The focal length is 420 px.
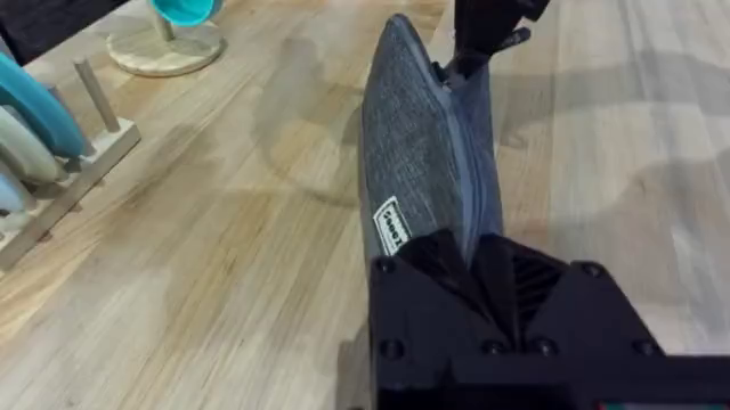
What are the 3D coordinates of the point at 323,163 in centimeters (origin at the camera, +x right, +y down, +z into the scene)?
(-3.0, -3.5, 32.0)

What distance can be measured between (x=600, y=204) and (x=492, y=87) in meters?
0.155

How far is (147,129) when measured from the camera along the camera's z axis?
12.78 inches

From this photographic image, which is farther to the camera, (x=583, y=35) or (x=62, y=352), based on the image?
(x=583, y=35)

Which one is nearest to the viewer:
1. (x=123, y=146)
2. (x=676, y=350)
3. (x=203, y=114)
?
(x=676, y=350)

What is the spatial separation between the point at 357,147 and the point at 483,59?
0.420 feet

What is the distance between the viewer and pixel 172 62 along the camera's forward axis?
369 millimetres

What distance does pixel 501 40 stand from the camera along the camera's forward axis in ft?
0.713

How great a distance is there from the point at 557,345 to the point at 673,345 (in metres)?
0.214

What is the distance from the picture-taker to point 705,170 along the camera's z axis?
0.360m

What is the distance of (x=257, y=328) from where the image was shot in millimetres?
234

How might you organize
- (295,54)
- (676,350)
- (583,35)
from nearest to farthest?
(676,350)
(295,54)
(583,35)

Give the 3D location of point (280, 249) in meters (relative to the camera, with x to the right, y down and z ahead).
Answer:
(-0.053, 0.026, 0.268)

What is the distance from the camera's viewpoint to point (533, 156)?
1.148 ft

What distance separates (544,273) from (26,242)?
282 mm

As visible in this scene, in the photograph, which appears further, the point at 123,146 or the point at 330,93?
the point at 330,93

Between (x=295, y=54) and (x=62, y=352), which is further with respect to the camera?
(x=295, y=54)

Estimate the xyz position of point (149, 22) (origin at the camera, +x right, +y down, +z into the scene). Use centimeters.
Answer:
(-20.8, -18.3, 40.7)

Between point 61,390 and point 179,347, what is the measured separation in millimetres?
56

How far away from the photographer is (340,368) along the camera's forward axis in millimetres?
225

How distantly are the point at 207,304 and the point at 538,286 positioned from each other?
0.185m

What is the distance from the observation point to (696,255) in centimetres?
29.9

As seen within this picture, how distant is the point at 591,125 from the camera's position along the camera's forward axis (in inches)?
15.13
